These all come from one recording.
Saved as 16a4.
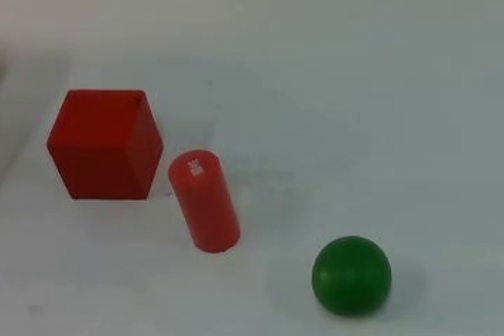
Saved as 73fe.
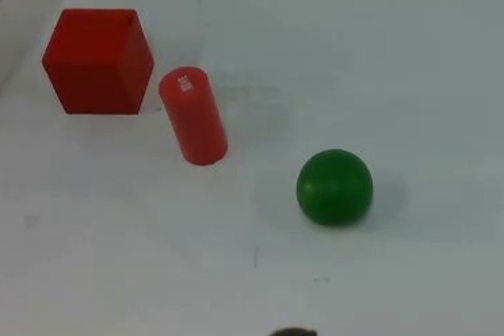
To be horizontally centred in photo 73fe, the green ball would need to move left.
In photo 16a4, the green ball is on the right.
